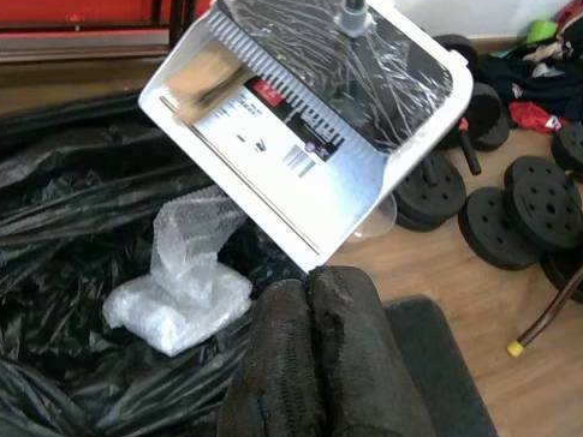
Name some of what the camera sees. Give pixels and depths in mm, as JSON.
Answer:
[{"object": "brown scrap", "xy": [201, 78], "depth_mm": 548}]

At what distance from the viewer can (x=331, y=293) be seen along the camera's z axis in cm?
8.0

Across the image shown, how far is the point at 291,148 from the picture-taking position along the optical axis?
55.3cm

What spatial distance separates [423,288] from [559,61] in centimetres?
86.1

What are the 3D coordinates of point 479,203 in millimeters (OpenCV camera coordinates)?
(432, -35, 1134)

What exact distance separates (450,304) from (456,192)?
0.810ft

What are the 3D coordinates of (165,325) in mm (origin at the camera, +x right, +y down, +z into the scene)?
(-163, 139, 628)

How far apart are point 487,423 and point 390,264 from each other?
1.133 ft

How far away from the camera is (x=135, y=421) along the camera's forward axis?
55.9cm

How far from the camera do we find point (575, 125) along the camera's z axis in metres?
1.373

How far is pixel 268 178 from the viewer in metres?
0.552

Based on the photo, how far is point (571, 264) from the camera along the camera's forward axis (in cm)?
111.4

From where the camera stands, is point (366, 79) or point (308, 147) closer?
point (366, 79)

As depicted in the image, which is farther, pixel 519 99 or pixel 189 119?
pixel 519 99

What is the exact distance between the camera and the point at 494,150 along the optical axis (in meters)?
1.302

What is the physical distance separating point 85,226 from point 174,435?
278mm

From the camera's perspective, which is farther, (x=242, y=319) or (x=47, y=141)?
(x=242, y=319)

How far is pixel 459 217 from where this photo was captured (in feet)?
3.717
